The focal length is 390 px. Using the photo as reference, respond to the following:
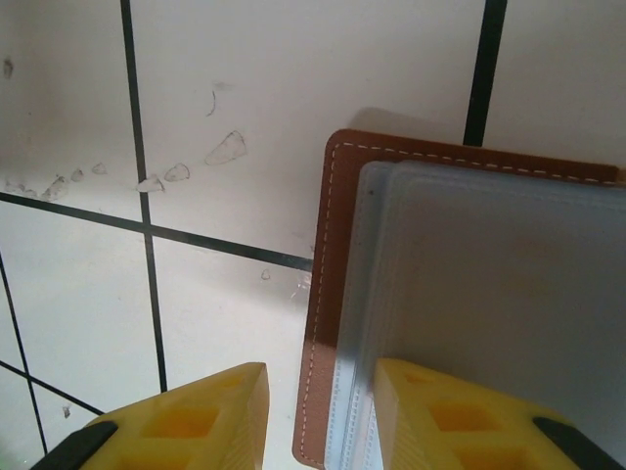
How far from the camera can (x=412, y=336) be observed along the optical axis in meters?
0.086

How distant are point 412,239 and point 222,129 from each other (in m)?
0.063

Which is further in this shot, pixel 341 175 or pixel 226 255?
pixel 226 255

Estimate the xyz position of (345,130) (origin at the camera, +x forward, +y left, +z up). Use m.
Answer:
(0.088, -0.008, 0.025)

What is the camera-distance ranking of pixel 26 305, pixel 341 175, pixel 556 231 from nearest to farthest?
pixel 556 231 → pixel 341 175 → pixel 26 305

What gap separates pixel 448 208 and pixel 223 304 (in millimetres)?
82

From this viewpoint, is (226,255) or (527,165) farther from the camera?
(226,255)

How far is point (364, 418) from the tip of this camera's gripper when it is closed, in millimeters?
18

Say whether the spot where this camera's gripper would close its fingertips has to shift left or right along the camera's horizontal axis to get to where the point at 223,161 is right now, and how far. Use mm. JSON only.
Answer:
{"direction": "left", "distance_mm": 28}

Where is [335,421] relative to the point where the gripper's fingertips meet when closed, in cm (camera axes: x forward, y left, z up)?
(1.6, -0.4, -1.7)

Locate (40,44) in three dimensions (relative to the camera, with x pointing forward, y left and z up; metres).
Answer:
(0.131, 0.093, 0.066)

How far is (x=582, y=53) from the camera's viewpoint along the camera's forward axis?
7.1 centimetres

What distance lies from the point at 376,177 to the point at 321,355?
0.170 feet

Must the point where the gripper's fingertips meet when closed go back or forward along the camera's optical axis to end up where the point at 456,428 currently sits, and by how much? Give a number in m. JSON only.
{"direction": "back", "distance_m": 0.021}

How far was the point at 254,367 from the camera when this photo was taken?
86 millimetres

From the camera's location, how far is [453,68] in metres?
0.081

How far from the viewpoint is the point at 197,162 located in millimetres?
116

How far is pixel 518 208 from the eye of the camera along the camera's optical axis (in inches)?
2.80

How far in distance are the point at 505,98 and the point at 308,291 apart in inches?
2.70

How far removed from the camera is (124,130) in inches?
4.93

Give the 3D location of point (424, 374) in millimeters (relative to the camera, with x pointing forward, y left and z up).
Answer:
(80, -23, -28)

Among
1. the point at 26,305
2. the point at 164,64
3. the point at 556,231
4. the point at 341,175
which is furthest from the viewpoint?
the point at 26,305

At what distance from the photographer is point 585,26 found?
70 mm

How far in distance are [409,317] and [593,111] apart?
0.054 metres

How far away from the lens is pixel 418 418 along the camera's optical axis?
64mm
